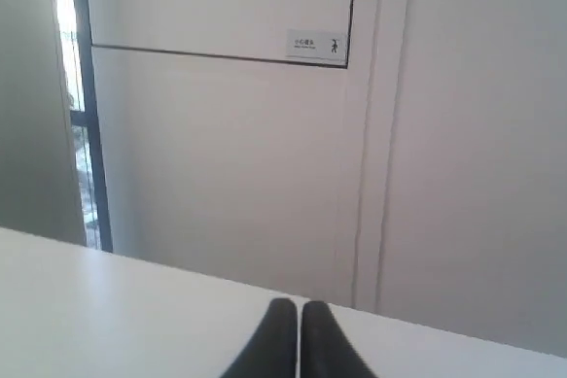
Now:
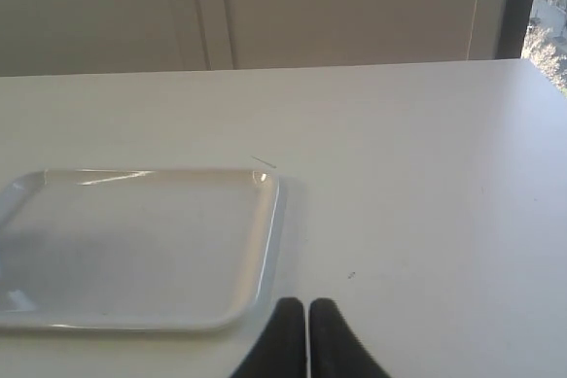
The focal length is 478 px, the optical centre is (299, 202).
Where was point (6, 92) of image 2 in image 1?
[217, 314]
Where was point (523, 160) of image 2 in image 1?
out of view
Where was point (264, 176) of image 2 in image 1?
out of view
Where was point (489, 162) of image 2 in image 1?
out of view
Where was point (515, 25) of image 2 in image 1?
out of view
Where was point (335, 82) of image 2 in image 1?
[490, 364]
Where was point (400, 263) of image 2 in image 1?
out of view
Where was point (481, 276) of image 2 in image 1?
out of view
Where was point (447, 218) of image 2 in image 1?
out of view
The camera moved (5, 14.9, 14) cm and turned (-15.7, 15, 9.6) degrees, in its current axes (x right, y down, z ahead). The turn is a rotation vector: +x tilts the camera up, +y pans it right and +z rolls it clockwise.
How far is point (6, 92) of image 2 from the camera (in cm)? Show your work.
In image 1: (217, 314)
Lens distortion: small
With the camera's turn undone = (217, 314) rotated by (15.7, -15, -9.6) degrees = (94, 208)
Shift in y = 208 - 92 = 116 px
Pixels from centre = 208 - 202 = 6 px
Depth = (focal length · move down - pixels from centre · move ahead) / shift = (478 · 14.9 - 6 · 14) / 116 = (7122.2 - 84) / 116 = 7038.2 / 116 = 60.7 cm
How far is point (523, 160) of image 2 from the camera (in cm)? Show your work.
In image 1: out of view, so can't triangulate
Estimated depth ≈ 43.9 cm
